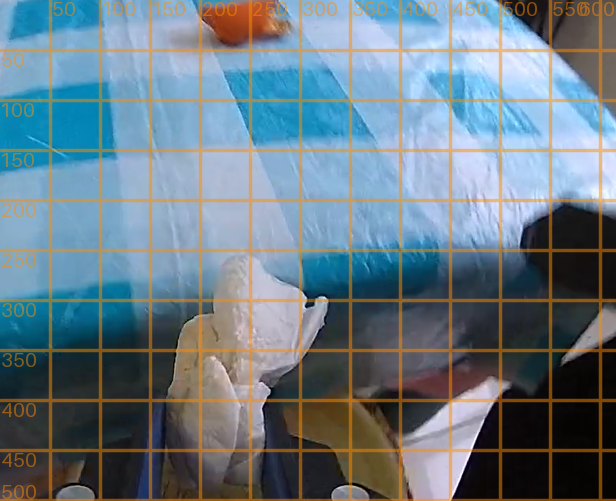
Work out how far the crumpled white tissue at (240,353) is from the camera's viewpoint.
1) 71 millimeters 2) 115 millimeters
2
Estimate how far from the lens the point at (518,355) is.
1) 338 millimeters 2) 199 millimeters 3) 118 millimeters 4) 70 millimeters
1
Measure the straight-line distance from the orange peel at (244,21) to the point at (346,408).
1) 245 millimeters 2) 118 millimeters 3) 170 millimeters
1
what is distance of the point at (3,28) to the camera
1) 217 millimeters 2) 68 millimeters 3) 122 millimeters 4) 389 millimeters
1
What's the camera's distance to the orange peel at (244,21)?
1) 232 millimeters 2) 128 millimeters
1
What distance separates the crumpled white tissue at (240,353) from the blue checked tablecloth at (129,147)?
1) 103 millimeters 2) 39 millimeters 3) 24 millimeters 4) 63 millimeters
1
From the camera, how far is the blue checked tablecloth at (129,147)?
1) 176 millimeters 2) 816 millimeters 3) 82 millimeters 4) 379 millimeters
1
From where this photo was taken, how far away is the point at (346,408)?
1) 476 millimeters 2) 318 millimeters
2
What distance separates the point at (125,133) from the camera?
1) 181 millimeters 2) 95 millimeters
1
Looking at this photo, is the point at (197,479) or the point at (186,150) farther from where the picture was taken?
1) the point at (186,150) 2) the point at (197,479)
1
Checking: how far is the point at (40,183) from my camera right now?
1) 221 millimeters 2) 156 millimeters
2
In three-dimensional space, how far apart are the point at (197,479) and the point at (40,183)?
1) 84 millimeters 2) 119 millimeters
2
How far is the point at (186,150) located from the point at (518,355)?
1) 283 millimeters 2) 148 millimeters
1
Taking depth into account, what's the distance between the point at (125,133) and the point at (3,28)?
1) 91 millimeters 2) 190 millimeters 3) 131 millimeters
3
